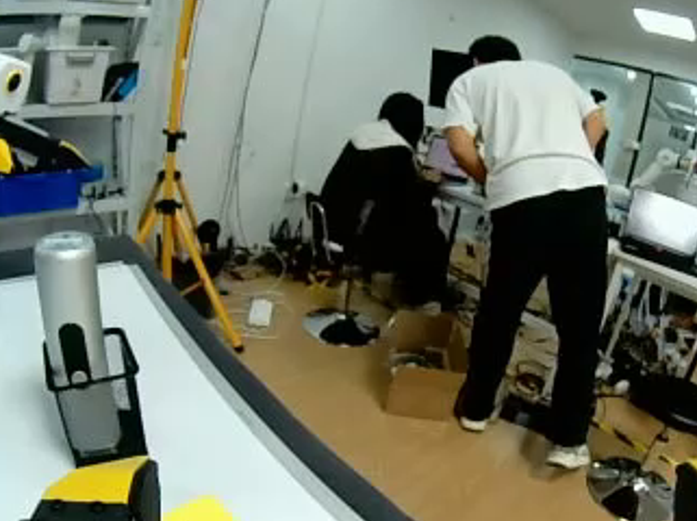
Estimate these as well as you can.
When the spot at (x=474, y=16) and the spot at (x=263, y=229) are compared by camera distance, the farther is the spot at (x=474, y=16).
The depth of the spot at (x=250, y=463) is 37 centimeters.
Between the spot at (x=335, y=307) and the spot at (x=355, y=231), the nearer to the camera turns out to be the spot at (x=355, y=231).
Measured from the camera, the closer of the spot at (x=641, y=35) and the spot at (x=248, y=289) is the spot at (x=248, y=289).
